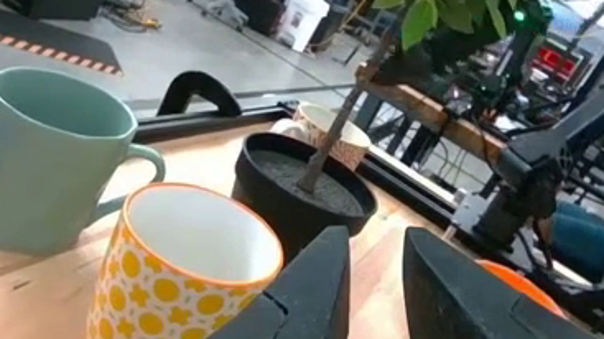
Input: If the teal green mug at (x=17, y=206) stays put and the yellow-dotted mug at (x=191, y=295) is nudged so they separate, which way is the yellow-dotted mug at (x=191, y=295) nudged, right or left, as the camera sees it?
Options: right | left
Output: right
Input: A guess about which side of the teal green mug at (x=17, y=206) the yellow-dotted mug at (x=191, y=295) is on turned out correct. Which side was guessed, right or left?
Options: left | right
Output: right
